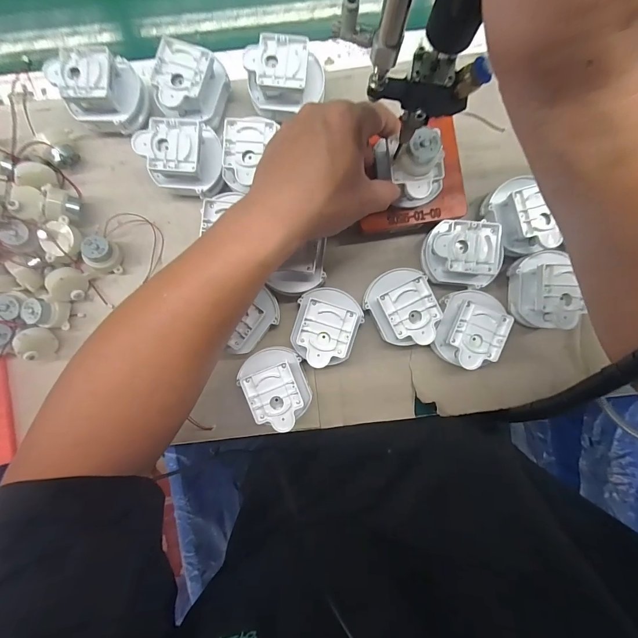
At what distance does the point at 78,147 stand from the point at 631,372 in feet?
1.596

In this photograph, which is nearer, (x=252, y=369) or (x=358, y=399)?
(x=252, y=369)

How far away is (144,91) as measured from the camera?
32.3cm

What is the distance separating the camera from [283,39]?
288 millimetres

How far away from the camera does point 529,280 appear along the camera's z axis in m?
0.312

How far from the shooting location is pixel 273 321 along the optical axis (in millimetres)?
312

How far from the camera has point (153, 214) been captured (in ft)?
1.116

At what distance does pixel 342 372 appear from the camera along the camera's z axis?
0.342 metres

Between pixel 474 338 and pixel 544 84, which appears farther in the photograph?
pixel 474 338

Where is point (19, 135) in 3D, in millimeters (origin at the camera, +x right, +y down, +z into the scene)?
(-282, -173, 316)

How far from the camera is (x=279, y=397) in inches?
11.50

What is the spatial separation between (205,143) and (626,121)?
0.302 meters

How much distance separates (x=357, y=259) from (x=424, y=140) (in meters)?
0.127

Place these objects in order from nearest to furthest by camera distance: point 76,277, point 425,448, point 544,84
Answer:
point 544,84, point 425,448, point 76,277

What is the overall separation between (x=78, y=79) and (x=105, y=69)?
2.4cm

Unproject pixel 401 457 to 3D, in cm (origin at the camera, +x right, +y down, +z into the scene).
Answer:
(7.0, 11.9, 28.7)

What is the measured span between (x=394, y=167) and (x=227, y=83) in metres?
0.179

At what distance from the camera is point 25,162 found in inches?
12.34

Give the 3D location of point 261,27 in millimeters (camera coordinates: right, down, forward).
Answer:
(-59, -299, 345)

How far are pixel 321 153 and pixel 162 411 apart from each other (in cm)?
20.0

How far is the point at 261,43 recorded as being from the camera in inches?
11.39

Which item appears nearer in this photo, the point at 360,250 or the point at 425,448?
the point at 425,448

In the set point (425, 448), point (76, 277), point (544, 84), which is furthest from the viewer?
point (76, 277)
